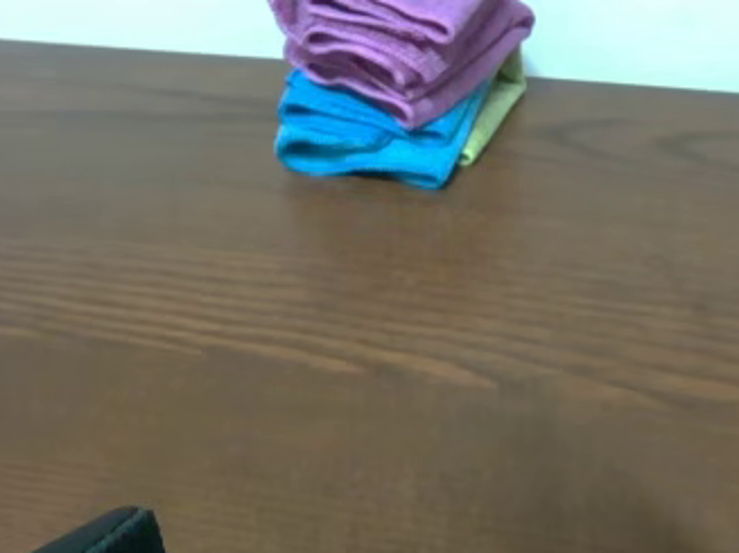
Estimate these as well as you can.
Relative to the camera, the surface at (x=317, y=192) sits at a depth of 470 millimetres.
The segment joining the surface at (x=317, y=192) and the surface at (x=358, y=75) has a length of 77 millimetres.
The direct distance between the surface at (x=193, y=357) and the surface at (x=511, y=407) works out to 150 millimetres.
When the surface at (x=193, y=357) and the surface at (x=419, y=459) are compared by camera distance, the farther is the surface at (x=193, y=357).
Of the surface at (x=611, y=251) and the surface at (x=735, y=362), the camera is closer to the surface at (x=735, y=362).
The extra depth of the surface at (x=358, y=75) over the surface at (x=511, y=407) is 125 millimetres.
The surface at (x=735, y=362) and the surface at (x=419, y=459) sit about 156 millimetres from each other.
